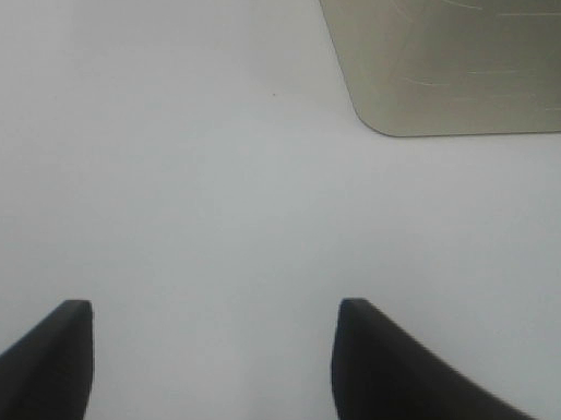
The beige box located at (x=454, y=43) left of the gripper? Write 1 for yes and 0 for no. 0
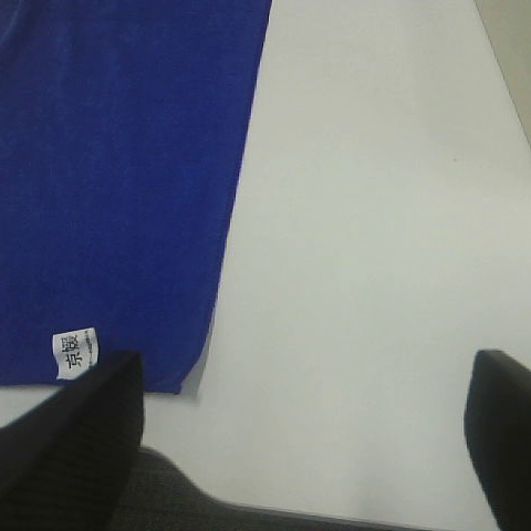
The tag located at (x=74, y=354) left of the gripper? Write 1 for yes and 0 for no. 1
